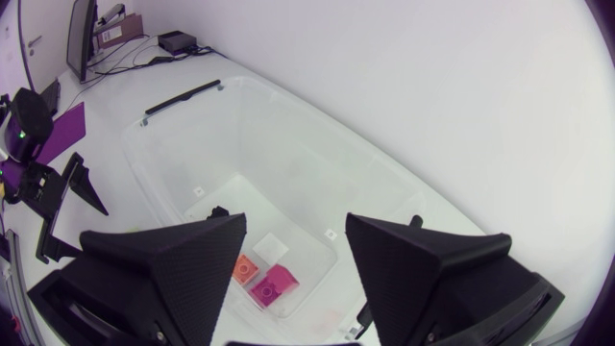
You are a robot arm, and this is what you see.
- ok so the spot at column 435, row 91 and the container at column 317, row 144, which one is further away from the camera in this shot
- the spot at column 435, row 91
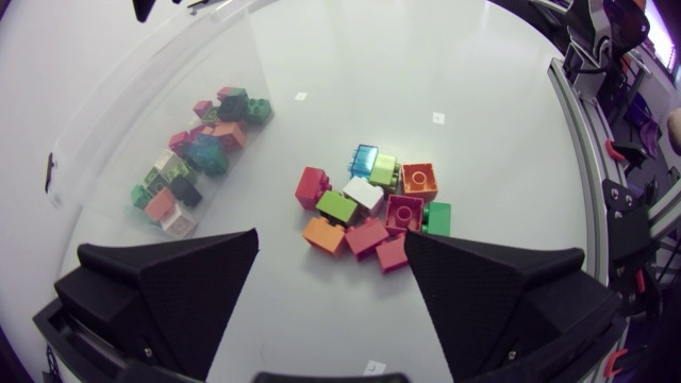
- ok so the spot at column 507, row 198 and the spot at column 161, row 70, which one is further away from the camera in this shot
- the spot at column 507, row 198
